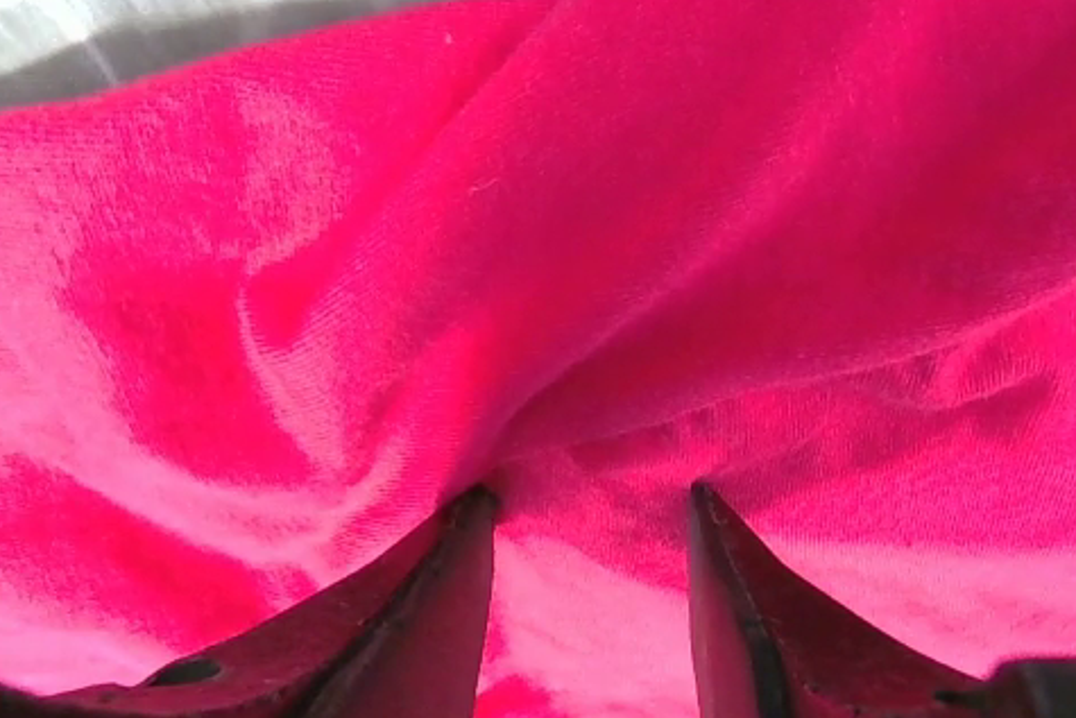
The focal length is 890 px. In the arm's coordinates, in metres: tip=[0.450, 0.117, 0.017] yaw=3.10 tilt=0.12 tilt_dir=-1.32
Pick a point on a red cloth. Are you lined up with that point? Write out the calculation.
Red cloth: pixel (884, 207)
Spot straight below the gripper: (586, 506)
Gap right in the image ≈ 0.038 m
Gap up in the image ≈ 0.061 m
Image right, in the arm's axes = (cos(yaw), sin(yaw)) = (cos(3.10), sin(3.10)) = (-0.999, 0.042)
Image up, in the arm's axes = (-sin(yaw), cos(yaw)) = (-0.042, -0.999)
Move = gap right × image right + gap up × image up = 0.038 × (-0.999, 0.042) + 0.061 × (-0.042, -0.999) = (-0.041, -0.059) m
Target = tip + move = (0.450, 0.117) + (-0.041, -0.059) = (0.409, 0.058) m
Length of the move = √((-0.041)² + (-0.059)²) = 0.072 m
Lined up (within 0.02 m)? 0.072 ≥ 0.02, so no
